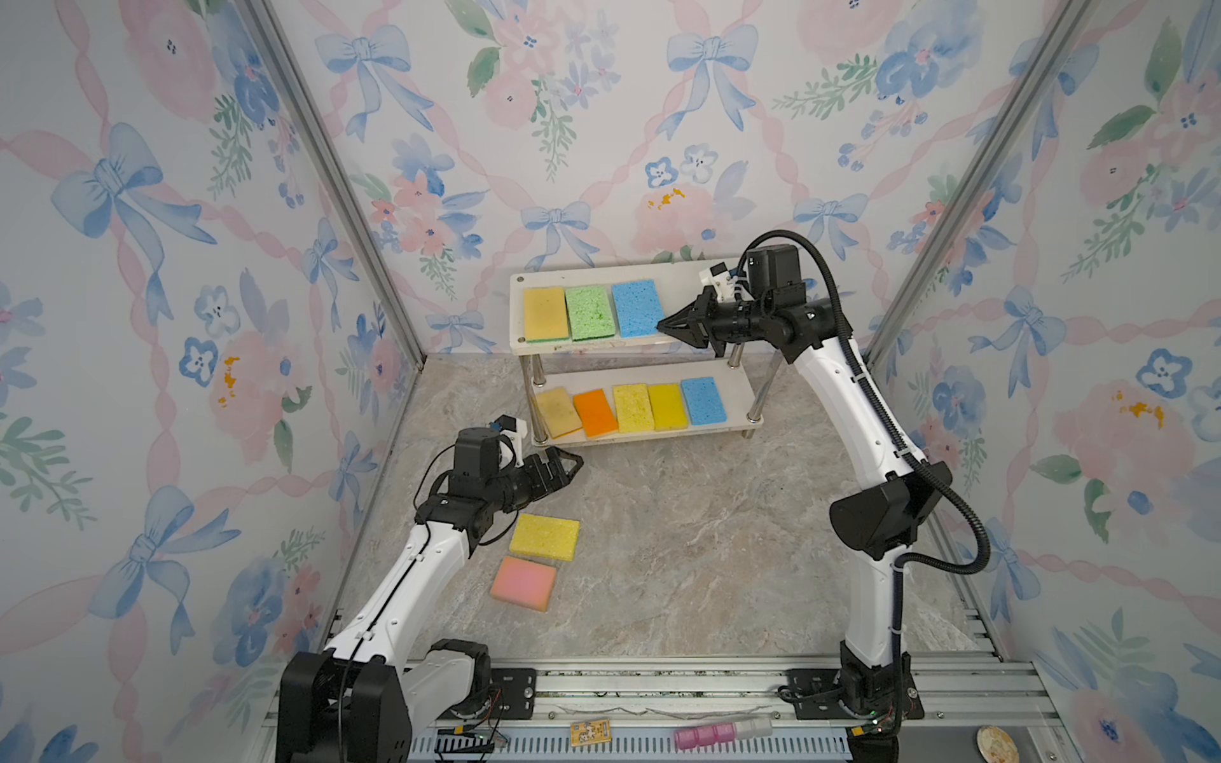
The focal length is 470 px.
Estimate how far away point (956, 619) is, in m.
0.833
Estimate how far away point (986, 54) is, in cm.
76.3
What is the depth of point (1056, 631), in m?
0.742
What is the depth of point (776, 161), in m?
0.897
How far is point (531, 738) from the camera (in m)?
0.722
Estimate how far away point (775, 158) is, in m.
0.892
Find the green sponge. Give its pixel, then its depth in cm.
(589, 308), 79.5 cm
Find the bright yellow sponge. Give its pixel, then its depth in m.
(666, 398), 1.045 m
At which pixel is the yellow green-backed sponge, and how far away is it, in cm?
(546, 313), 79.2 cm
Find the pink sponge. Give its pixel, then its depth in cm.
(530, 585), 85.4 cm
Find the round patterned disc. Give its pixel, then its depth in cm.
(994, 744), 71.2 cm
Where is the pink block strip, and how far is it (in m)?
(750, 729), 0.699 m
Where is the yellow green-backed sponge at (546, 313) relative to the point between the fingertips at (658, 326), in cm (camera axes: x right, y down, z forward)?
-18.5, -2.5, 1.7
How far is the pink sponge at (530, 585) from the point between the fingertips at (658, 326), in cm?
51.2
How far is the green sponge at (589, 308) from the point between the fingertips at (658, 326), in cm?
12.0
